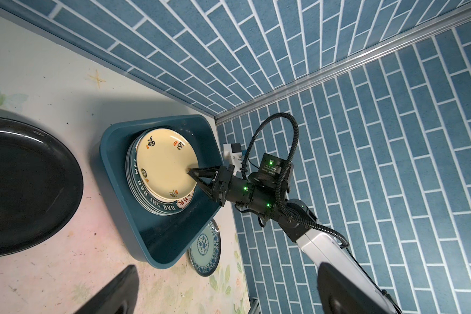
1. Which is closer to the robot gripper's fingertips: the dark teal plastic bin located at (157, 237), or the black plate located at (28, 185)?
the black plate
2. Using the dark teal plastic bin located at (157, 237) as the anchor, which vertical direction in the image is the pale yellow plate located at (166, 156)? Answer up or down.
up
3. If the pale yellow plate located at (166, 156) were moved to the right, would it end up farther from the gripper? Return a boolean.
false
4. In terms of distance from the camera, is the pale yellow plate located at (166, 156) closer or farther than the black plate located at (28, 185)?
farther
